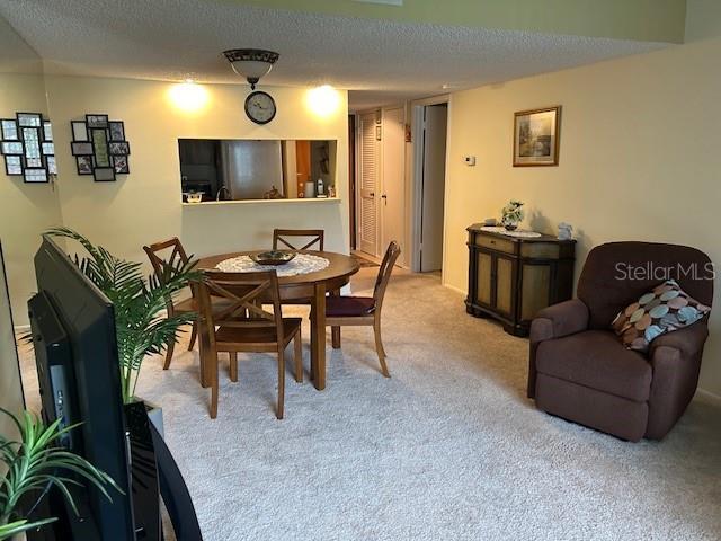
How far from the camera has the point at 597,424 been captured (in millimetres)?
2719

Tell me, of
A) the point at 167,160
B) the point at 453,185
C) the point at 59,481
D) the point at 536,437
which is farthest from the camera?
the point at 453,185

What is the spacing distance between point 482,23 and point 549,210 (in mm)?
2100

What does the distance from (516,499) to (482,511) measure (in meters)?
0.18

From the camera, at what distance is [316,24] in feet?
8.30

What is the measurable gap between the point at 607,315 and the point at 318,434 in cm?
187

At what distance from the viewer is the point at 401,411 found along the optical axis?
2994 mm

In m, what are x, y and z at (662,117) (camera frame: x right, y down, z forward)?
(1.94, -0.98, 3.31)

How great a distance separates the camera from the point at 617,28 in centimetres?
293

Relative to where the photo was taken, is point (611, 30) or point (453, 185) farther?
point (453, 185)

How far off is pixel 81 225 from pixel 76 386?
406cm

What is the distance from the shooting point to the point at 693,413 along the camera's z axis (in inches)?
117

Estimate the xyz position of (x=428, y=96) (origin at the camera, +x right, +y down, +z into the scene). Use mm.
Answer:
(761, -1944, 5750)

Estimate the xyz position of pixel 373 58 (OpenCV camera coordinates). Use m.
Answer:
(0.08, -1.38, 3.36)

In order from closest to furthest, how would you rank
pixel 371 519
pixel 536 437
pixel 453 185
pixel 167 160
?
1. pixel 371 519
2. pixel 536 437
3. pixel 167 160
4. pixel 453 185

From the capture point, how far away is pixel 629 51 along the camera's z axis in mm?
3293

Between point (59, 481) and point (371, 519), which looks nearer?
point (59, 481)

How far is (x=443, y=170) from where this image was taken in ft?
20.8

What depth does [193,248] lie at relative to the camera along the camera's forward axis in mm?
4898

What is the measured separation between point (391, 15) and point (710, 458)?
2641mm

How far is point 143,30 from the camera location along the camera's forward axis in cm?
267

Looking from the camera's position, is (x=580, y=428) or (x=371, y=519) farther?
(x=580, y=428)

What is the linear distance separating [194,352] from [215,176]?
1.93 metres
